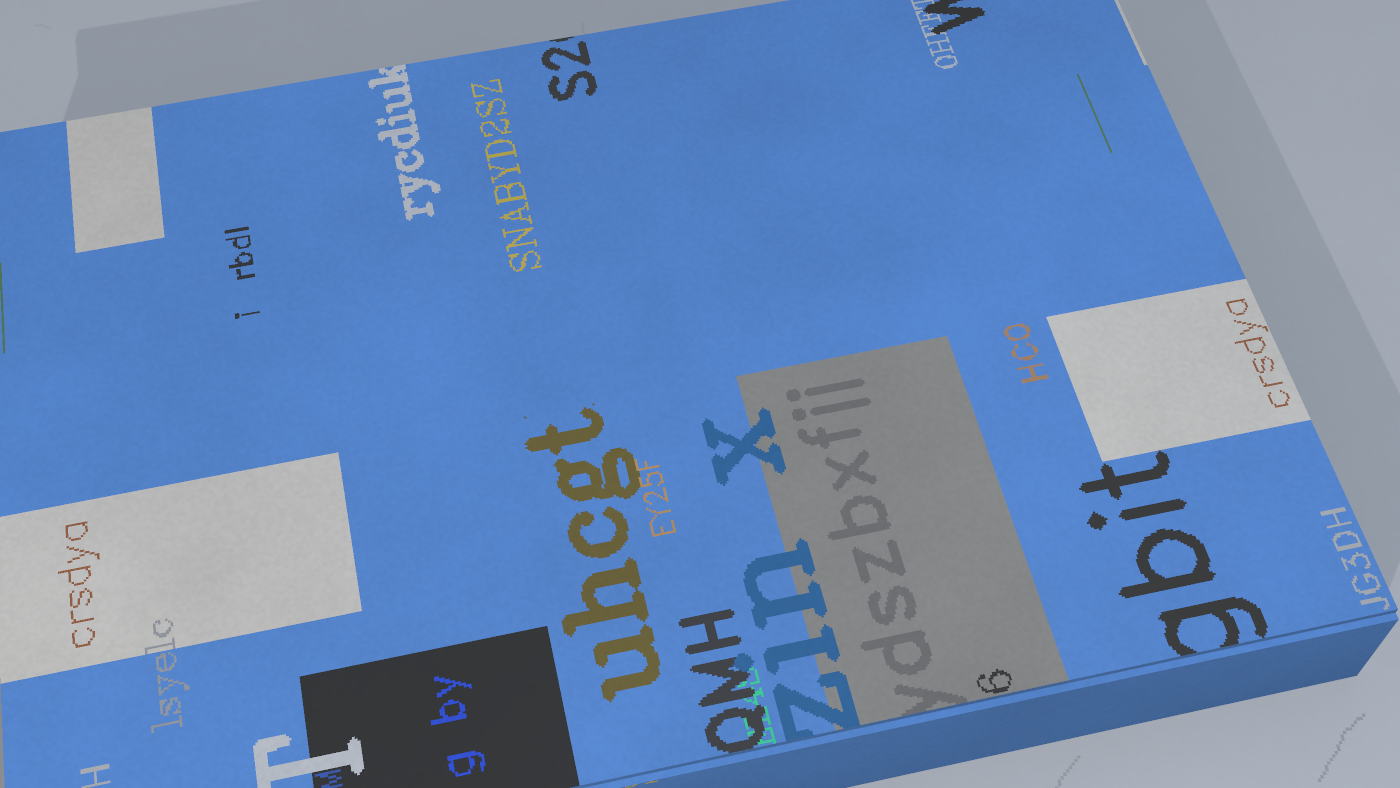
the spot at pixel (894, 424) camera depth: 26.5cm
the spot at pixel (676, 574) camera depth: 25.3cm
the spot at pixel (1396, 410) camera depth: 29.0cm
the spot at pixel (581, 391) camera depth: 26.8cm
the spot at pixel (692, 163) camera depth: 28.9cm
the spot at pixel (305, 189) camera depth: 28.6cm
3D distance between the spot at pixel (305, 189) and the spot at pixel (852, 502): 9.5cm
